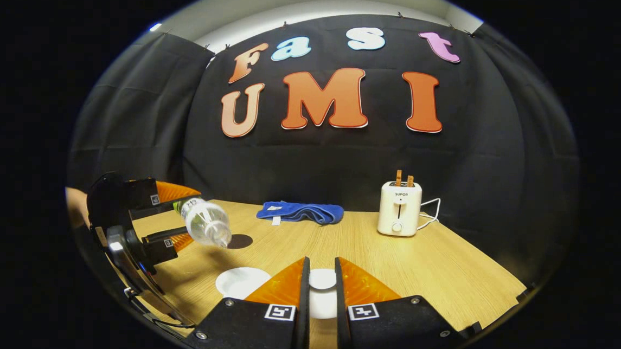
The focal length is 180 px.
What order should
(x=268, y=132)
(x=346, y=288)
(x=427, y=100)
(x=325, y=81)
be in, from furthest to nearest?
(x=268, y=132) > (x=325, y=81) > (x=427, y=100) > (x=346, y=288)

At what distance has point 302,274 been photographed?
0.374 ft

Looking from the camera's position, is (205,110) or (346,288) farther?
(205,110)

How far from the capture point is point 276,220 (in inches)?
24.57

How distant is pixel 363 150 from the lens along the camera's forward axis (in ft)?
2.104

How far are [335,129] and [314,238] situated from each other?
46.6cm

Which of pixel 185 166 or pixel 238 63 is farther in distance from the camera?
pixel 185 166

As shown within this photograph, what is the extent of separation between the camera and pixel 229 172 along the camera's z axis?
863 millimetres

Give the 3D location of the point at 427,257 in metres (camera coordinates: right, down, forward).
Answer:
(0.268, 0.215, 0.284)

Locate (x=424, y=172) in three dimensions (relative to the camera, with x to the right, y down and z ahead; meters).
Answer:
(0.439, -0.014, 0.564)

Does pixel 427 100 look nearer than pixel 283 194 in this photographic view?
Yes

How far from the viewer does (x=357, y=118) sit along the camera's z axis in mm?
626

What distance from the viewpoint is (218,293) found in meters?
0.199

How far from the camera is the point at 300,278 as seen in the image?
0.354ft

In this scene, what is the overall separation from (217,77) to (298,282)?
50.34 inches

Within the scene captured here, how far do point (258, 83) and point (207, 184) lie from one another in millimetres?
730

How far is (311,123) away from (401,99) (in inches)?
15.16

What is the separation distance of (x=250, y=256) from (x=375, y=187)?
52.7cm

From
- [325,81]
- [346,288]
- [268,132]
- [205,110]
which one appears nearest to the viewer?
[346,288]

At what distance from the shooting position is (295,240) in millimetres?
459

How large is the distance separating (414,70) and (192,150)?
4.394 ft

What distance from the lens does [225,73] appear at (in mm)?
825

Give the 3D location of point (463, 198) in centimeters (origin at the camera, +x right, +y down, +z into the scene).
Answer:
(61.6, 10.0, 48.2)
